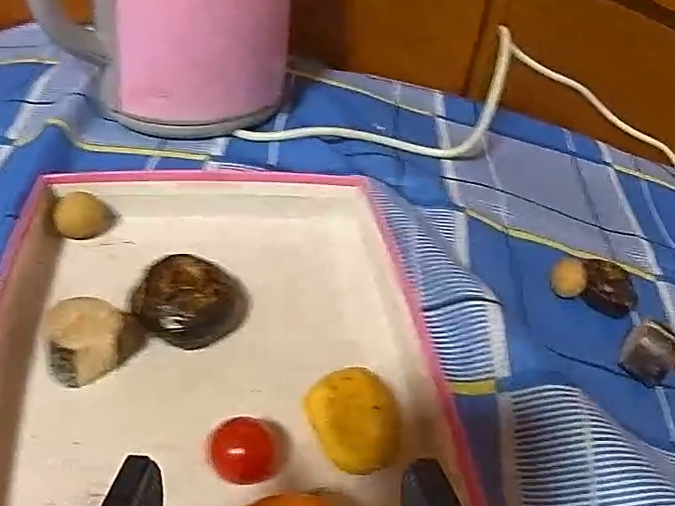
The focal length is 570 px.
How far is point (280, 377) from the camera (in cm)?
25.7
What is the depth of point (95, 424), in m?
0.23
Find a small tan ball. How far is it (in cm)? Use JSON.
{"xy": [78, 215], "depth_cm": 29.8}
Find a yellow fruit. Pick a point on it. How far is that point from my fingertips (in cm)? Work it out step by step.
Where the fingertips would meet: at (278, 467), depth ≈ 13.1 cm
Yellow fruit: at (354, 419), depth ≈ 21.9 cm
Forward = object depth - fingertip depth = 21.9 - 13.1 = 8.8 cm
Right of the fingertips ≈ 3.0 cm
Down from the fingertips ≈ 0.5 cm
Total distance = √(forward² + right² + down²) = √(8.8² + 3.0² + 0.5²) = 9.3 cm
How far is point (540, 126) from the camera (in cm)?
49.8
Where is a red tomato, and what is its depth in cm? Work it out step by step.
Position in the image: (243, 449)
Edges: (208, 450), (275, 450)
Size in the image = 275 - 208 = 67 px
Real size ≈ 2.5 cm
Distance from the camera = focal length × real size / size in the image = 570 × 2.5 / 67 = 21.3 cm
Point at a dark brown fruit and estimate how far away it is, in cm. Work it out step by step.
Position in the image: (187, 300)
Edges: (144, 274), (232, 332)
Size in the image = √((232 - 144)² + (332 - 274)²) = 105 px
Real size ≈ 4.9 cm
Distance from the camera = focal length × real size / size in the image = 570 × 4.9 / 105 = 26.6 cm
